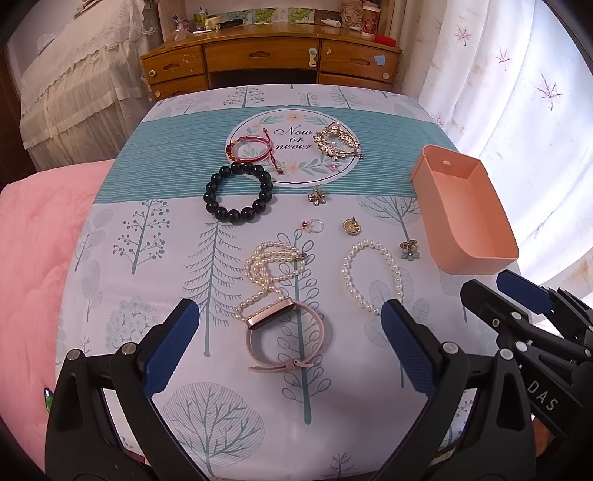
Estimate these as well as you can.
viewer distance to the gold pendant at (351,226) = 240 millimetres.
the tree-print tablecloth at (122,266) depth estimate = 213 millimetres.
the surface at (470,272)–the tree-print tablecloth at (122,266) distance = 409 millimetres.
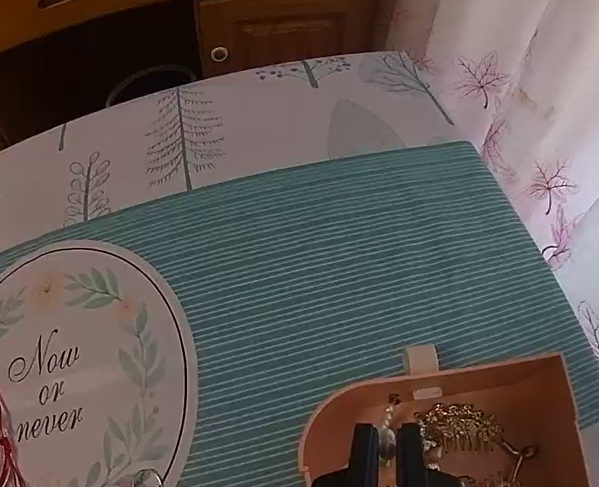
viewer distance to the pink jewelry box at (574,438) = 163 millimetres.
the surface at (130,306) depth estimate = 259 millimetres.
the surface at (399,320)–the pink jewelry box at (574,438) distance = 119 millimetres.
